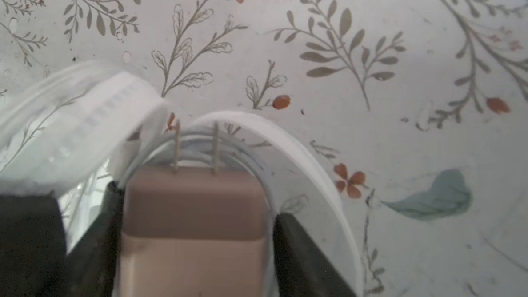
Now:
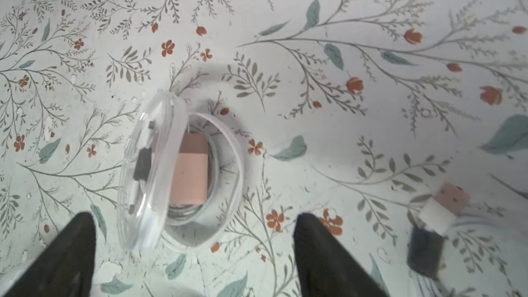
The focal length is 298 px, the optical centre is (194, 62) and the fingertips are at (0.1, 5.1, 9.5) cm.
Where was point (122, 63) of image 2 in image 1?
[90, 1]
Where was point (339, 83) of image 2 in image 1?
out of view
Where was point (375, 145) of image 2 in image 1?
out of view
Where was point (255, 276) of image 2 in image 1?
out of view
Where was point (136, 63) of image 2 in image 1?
[114, 2]
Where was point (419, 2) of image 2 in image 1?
out of view
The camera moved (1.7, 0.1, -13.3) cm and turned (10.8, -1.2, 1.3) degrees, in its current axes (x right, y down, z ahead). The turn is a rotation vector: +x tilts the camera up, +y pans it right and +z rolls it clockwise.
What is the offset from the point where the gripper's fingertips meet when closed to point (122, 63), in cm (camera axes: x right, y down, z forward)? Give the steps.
Match in image 1: (90, 1)
Lens distortion: small
With the camera's turn undone = (90, 1) rotated by (-10.8, 1.2, -1.3) degrees = (98, 60)
Disparity in x = 98 − 122 = -24 px
Pixels from centre = 98 − 194 = -96 px
Depth = (focal length × move right − pixels from centre × move ahead) / disparity = (298 × 1.7 − (-96) × (-13.3)) / (-24) = (506.6 − 1276.8) / (-24) = -770.2 / (-24) = 32.1 cm
Right of the camera = (x − centre x) × depth / focal length = (122 − 194) × 32.1 / 298 = -7.8 cm
Down from the camera = (y − centre y) × depth / focal length = (63 − 62) × 32.1 / 298 = 0.1 cm
Offset = (right, down, depth) − fingertips = (-7.8, 0.1, 32.1) − (0.1, 5.1, 9.5) = (-7.9, -5.0, 22.6) cm
Between the fingers? no
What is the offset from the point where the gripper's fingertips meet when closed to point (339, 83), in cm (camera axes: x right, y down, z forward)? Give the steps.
Match in image 1: out of view, so can't triangulate
Estimated depth ≈ 23.3 cm
Right of the camera ≈ 11.4 cm
Down from the camera ≈ 1.5 cm
Offset = (right, down, depth) − fingertips = (11.4, 1.5, 23.3) − (0.1, 5.1, 9.5) = (11.3, -3.6, 13.8) cm
Between the fingers? no
